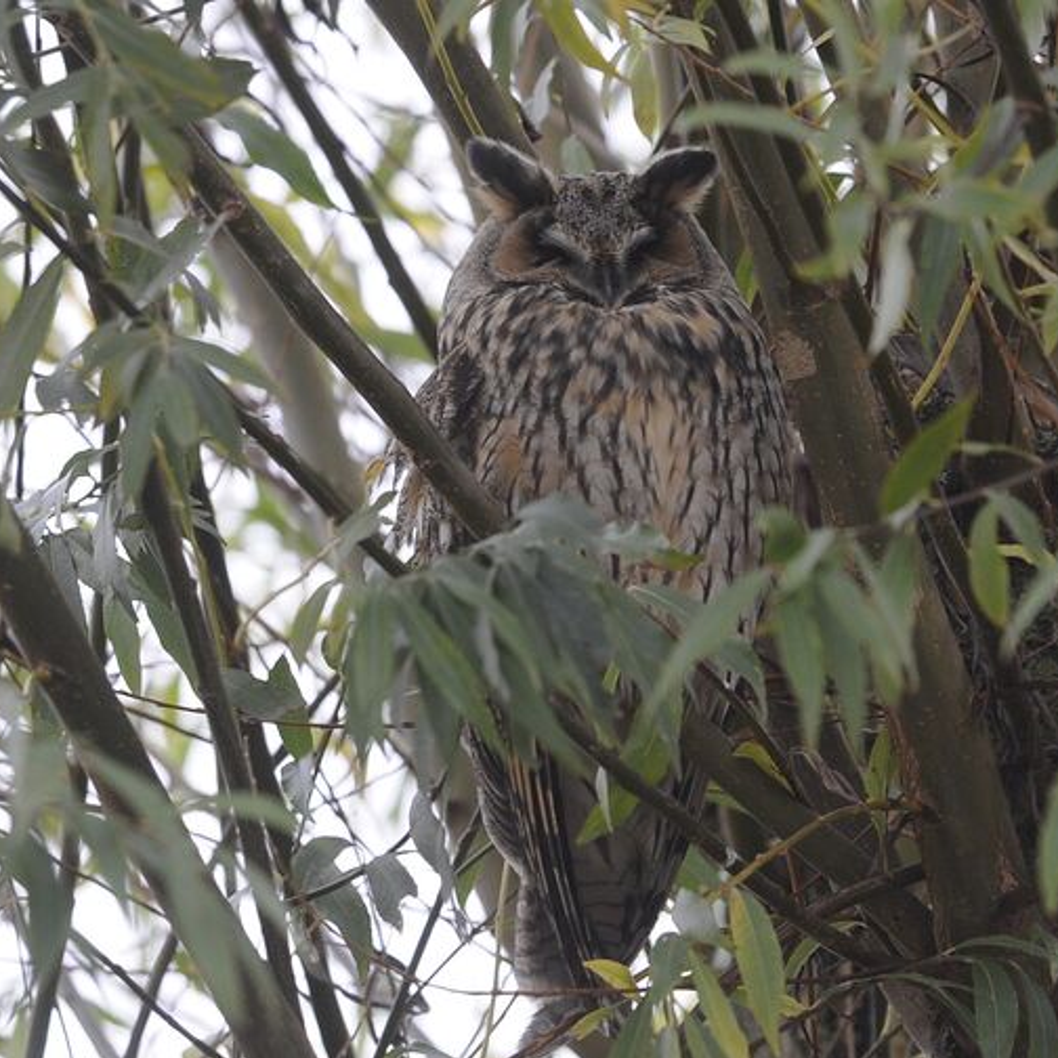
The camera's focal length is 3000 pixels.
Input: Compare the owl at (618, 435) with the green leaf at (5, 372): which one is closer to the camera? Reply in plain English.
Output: The green leaf is nearer.
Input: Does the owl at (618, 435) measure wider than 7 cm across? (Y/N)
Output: Y
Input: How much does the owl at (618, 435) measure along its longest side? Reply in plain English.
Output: I make the owl at (618, 435) about 36.6 cm.
